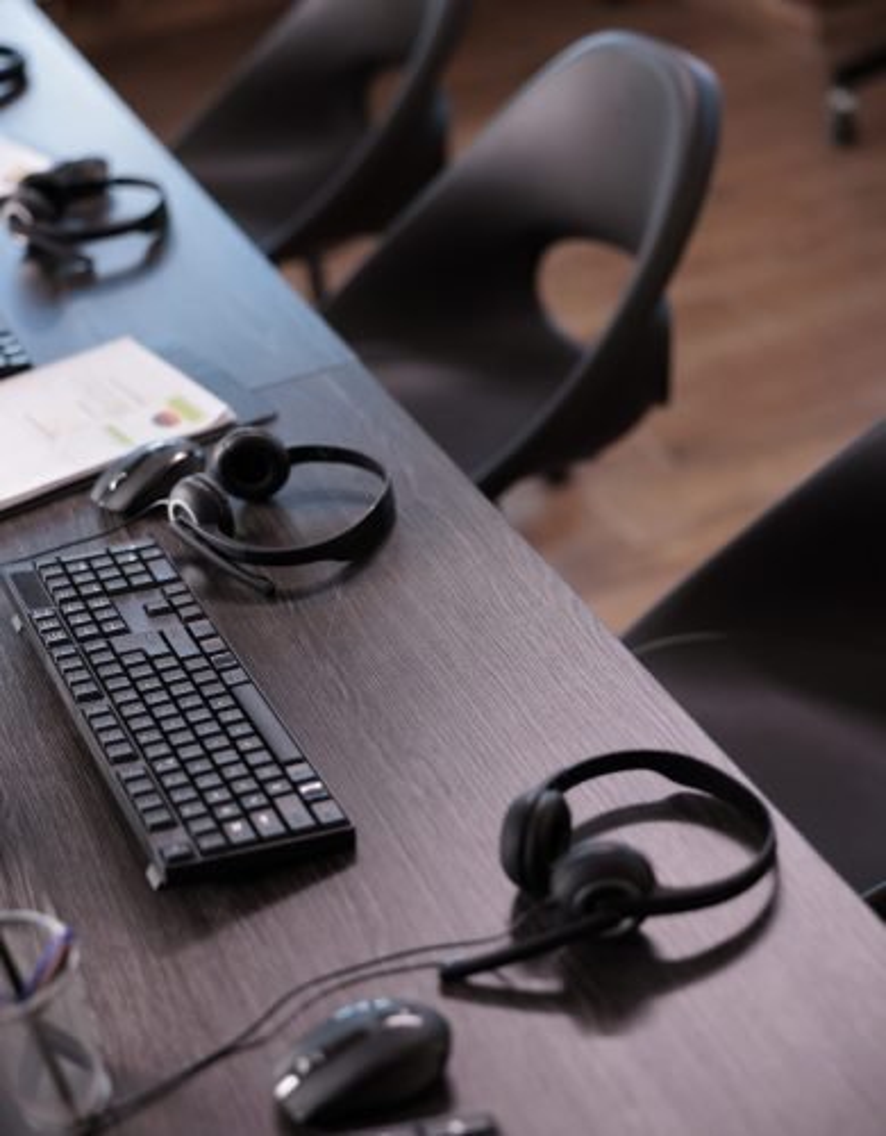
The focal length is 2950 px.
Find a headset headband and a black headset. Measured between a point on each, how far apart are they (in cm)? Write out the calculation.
Headset headband: at (689, 780), depth ≈ 173.0 cm
Black headset: at (609, 864), depth ≈ 161.7 cm
Difference in the image plane ≈ 6.5 cm
Depth difference = 173.0 - 161.7 = 11.3 cm
Distance = sqrt(difference in the image plane^2 + depth difference^2) = sqrt(6.5^2 + 11.3^2) = 13.0 cm
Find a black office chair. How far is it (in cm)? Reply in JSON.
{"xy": [494, 251], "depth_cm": 282.0}
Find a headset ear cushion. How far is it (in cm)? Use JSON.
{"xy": [535, 837], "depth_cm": 164.4}
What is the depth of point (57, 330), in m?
2.388
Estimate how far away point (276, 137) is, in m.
3.410
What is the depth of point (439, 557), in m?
1.991
